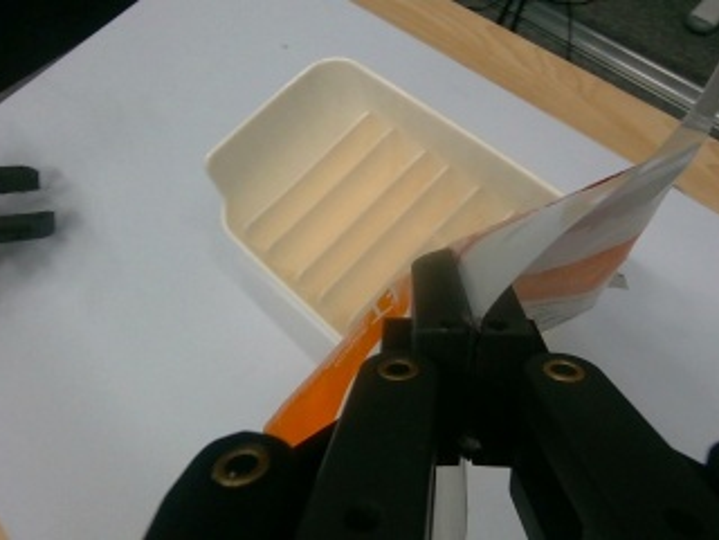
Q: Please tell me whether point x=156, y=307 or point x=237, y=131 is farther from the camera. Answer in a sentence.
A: Of point x=156, y=307 and point x=237, y=131, the camera is farther from point x=156, y=307.
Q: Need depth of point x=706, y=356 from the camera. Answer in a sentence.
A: The camera sees point x=706, y=356 at a depth of 30.7 cm.
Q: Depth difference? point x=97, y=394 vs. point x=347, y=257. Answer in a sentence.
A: Measured from the camera, point x=97, y=394 sits behind point x=347, y=257 by 5.7 cm.
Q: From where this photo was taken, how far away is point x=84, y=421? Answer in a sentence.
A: In this image, the depth of point x=84, y=421 is roughly 37.1 cm.
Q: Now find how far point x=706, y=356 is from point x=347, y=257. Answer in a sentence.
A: The real-world distance between point x=347, y=257 and point x=706, y=356 is approximately 25.0 cm.
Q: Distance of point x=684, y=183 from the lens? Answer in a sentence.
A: From the look of it, point x=684, y=183 is 38.0 cm from the camera.
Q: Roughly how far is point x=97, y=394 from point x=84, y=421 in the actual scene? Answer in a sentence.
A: The Euclidean distance from point x=97, y=394 to point x=84, y=421 measures 2.0 cm.
